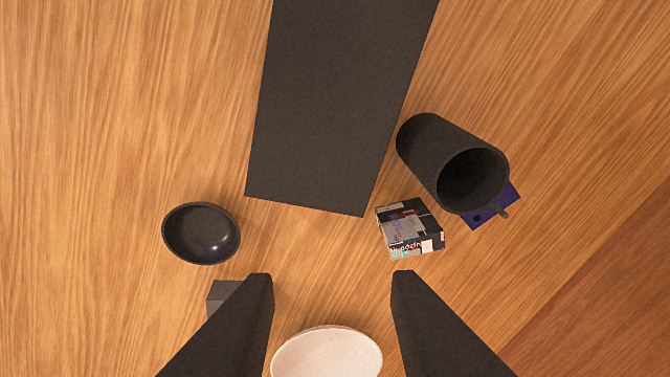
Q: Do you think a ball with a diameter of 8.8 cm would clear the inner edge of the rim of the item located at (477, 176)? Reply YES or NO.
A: NO
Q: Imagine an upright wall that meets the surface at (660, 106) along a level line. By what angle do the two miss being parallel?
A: Around 90 degrees
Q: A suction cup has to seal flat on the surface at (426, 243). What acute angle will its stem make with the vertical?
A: Around 0 degrees
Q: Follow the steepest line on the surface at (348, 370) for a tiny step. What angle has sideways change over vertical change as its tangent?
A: Around 56 degrees
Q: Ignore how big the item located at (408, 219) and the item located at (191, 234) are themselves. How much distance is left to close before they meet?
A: Around 15.7 cm
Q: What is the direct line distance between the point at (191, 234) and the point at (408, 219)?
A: Around 25.5 cm
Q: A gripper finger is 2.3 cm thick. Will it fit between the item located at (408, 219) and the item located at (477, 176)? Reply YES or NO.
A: YES
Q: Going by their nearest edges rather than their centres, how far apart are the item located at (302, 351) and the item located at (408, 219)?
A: Around 15.5 cm
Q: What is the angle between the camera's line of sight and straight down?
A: Around 27 degrees
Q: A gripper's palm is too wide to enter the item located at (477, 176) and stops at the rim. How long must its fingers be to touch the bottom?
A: Around 10.6 cm
